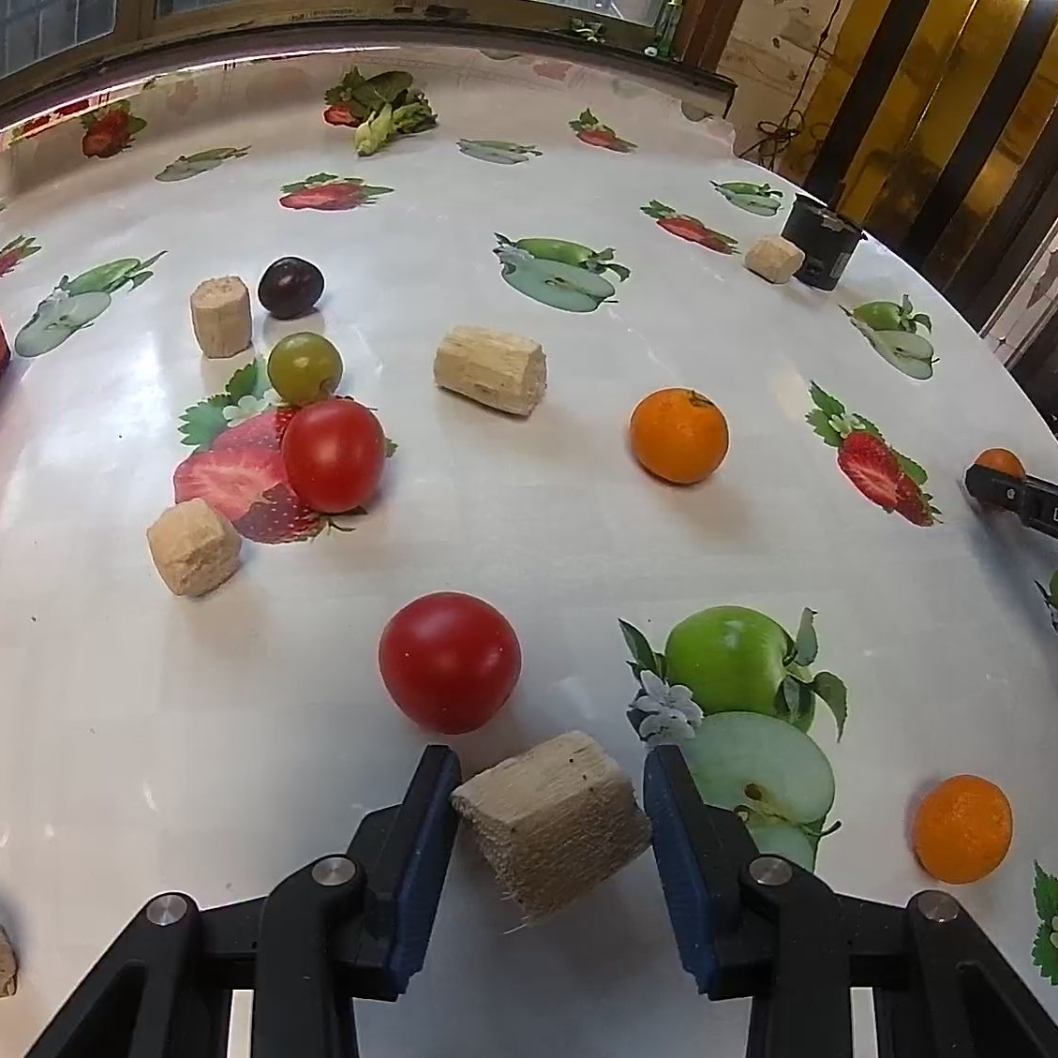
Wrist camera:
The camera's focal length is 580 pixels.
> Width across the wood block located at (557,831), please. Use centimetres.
3.2 cm
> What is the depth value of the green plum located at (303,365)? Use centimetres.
16.8 cm
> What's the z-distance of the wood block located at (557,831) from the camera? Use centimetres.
10.2 cm
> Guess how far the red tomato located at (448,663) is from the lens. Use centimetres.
12.0 cm
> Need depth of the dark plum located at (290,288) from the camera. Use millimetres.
194 mm
